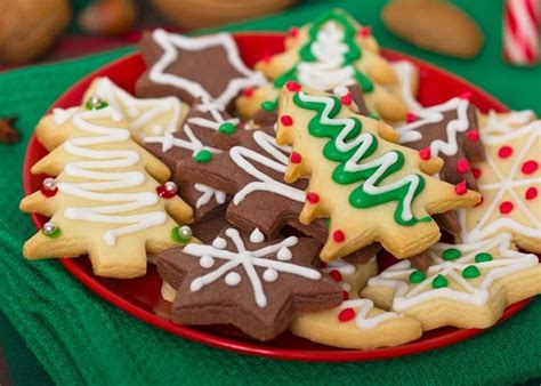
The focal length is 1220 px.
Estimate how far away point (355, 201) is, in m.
0.50
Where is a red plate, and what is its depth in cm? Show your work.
Position in the image: (221, 335)
Endpoints: (37, 225), (526, 300)
Span in pixels = sqrt((526 - 37)^2 + (300 - 225)^2) = 495 px
True span: about 20.3 cm
Depth = focal length * true span / span in pixels = 1220 * 20.3 / 495 = 50.0 cm
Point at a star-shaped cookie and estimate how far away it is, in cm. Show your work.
Position in the image: (193, 67)
Endpoints: (144, 59), (263, 77)
Span in pixels = sqrt((263 - 144)^2 + (77 - 59)^2) = 120 px
True span: about 6.0 cm
Depth = focal length * true span / span in pixels = 1220 * 6.0 / 120 = 61.0 cm
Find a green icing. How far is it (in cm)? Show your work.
Position in the image: (365, 168)
Endpoints: (297, 93), (419, 220)
Span in pixels = sqrt((419 - 297)^2 + (220 - 93)^2) = 176 px
True span: about 7.4 cm
Depth = focal length * true span / span in pixels = 1220 * 7.4 / 176 = 51.3 cm
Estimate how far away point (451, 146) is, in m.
0.55
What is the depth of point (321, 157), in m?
0.51
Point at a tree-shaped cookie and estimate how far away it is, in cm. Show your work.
Position in the image: (363, 178)
Endpoints: (281, 110), (438, 238)
Span in pixels = sqrt((438 - 281)^2 + (238 - 110)^2) = 203 px
True span: about 8.5 cm
Depth = focal length * true span / span in pixels = 1220 * 8.5 / 203 = 51.1 cm
